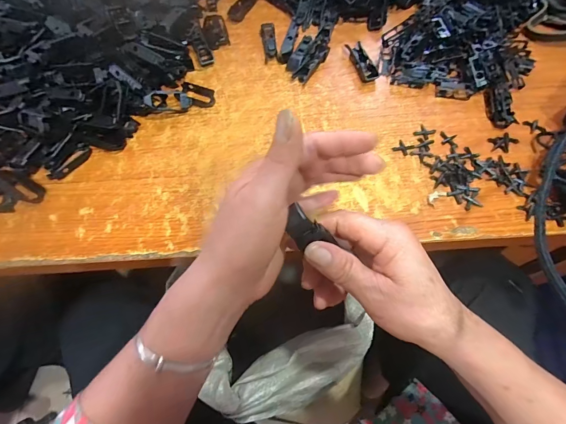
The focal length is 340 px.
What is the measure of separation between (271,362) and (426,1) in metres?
0.513

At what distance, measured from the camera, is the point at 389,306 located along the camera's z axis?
22.2cm

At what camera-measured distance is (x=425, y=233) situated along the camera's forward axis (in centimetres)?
32.9

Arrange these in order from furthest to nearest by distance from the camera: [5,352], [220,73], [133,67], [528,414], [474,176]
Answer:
1. [5,352]
2. [220,73]
3. [133,67]
4. [474,176]
5. [528,414]

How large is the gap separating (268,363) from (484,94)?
1.351ft

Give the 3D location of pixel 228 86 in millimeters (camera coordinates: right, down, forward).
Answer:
(-68, -157, 421)

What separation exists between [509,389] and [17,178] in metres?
0.478

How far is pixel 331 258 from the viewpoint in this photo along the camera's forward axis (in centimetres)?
23.5

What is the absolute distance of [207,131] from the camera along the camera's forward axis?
1.281ft

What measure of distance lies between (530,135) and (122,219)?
1.479 feet

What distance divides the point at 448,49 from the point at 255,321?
1.917 feet

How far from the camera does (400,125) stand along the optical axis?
0.386 metres

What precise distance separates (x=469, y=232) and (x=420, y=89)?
7.40 inches

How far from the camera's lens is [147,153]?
376 mm

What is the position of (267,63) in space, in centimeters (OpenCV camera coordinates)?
(-2.0, -19.2, 43.7)

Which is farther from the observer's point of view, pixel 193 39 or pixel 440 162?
pixel 193 39

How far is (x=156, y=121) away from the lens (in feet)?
1.304

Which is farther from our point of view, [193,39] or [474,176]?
[193,39]

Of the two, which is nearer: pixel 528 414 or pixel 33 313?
pixel 528 414

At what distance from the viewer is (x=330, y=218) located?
25.3 centimetres

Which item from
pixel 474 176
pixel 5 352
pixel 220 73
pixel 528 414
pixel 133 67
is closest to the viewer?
pixel 528 414

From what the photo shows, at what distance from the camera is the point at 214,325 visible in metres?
0.224

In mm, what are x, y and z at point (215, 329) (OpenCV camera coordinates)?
(-45, 79, 226)
